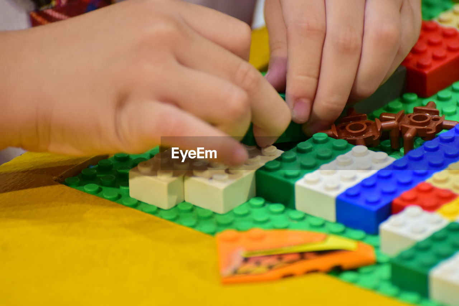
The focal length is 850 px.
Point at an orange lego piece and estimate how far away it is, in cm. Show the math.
Location: (281, 261)
Edges: (219, 254), (374, 256)
Span in pixels = sqrt((374 - 219)^2 + (256 - 254)^2) = 155 px
True span ≈ 4.4 cm
Distance = focal length * true span / span in pixels = 850 * 4.4 / 155 = 24.1 cm
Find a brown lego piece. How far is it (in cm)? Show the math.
Location: (363, 130)
Edges: (321, 131), (398, 132)
Span in pixels = sqrt((398 - 321)^2 + (132 - 131)^2) = 77 px
True span ≈ 2.7 cm
Distance = focal length * true span / span in pixels = 850 * 2.7 / 77 = 29.8 cm
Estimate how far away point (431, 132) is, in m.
0.291
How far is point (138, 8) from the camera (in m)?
0.282
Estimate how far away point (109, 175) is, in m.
0.297
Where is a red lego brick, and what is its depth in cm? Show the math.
Location: (423, 198)
Edges: (392, 202), (457, 194)
Span in pixels = sqrt((457 - 392)^2 + (202 - 194)^2) = 65 px
True span ≈ 1.9 cm
Distance = focal length * true span / span in pixels = 850 * 1.9 / 65 = 24.8 cm
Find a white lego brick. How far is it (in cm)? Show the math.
Location: (337, 180)
Edges: (296, 208), (383, 152)
Span in pixels = sqrt((383 - 296)^2 + (208 - 152)^2) = 103 px
True span ≈ 3.2 cm
Distance = focal length * true span / span in pixels = 850 * 3.2 / 103 = 26.4 cm
